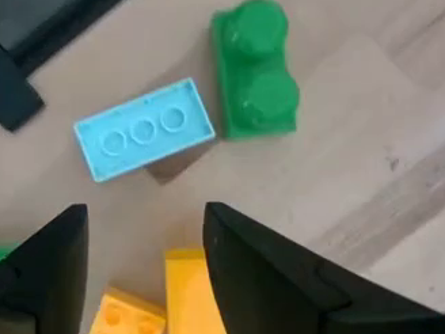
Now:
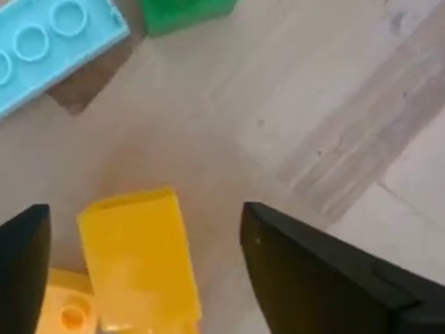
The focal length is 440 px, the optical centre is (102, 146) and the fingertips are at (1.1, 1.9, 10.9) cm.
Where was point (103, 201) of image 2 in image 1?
[176, 251]
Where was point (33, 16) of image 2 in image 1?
[148, 113]
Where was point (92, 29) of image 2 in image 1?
[189, 130]
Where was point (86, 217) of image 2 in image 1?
[170, 263]
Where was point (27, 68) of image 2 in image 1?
[137, 148]
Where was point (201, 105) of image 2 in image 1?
[252, 194]
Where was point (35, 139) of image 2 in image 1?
[130, 197]
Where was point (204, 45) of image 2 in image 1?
[261, 154]
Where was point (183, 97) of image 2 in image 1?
[241, 187]
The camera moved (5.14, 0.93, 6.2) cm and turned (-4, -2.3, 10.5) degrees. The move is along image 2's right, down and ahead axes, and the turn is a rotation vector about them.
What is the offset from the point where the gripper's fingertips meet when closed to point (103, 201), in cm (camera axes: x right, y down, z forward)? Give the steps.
Match in image 1: (176, 251)
Lens distortion: small
With the camera's turn undone = (176, 251) rotated by (4, 2.3, -10.5) degrees = (208, 203)
Shift in x = 208 - 103 = 105 px
Pixels from centre = 208 - 102 = 106 px
Depth = (focal length · move right - pixels from centre · move ahead) / shift = (440 · 5.14 - 106 · 6.2) / 105 = (2261.6 - 657.2) / 105 = 1604.4 / 105 = 15.3 cm
Right of the camera = (x - centre x) · depth / focal length = (103 - 102) · 15.3 / 440 = 0.0 cm
Down from the camera = (y - centre y) · depth / focal length = (201 - 146) · 15.3 / 440 = 1.9 cm
From the fingertips = (right, down, depth) - fingertips = (0.0, 1.9, 15.3) - (1.1, 1.9, 10.9) = (-1.1, 0.0, 4.4) cm
Between the fingers? no
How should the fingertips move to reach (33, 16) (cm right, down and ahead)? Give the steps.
Match in image 1: (148, 113)
Lens distortion: small
With the camera's turn undone = (148, 113) rotated by (4, 2.3, -10.5) degrees = (157, 72)
Shift in x = 157 - 33 = 124 px
Pixels from centre = 157 - 102 = 55 px
Depth = (focal length · move right - pixels from centre · move ahead) / shift = (440 · 5.14 - 55 · 6.2) / 124 = (2261.6 - 341) / 124 = 1920.6 / 124 = 15.5 cm
Right of the camera = (x - centre x) · depth / focal length = (33 - 102) · 15.5 / 440 = -2.4 cm
Down from the camera = (y - centre y) · depth / focal length = (16 - 146) · 15.5 / 440 = -4.6 cm
From the fingertips = (right, down, depth) - fingertips = (-2.4, -4.6, 15.5) - (1.1, 1.9, 10.9) = (-3.5, -6.5, 4.6) cm
Between the fingers? no
